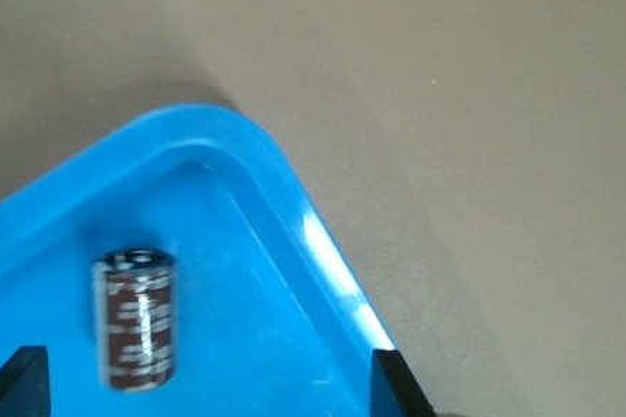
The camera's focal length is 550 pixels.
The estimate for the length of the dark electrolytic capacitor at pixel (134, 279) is 51 millimeters.
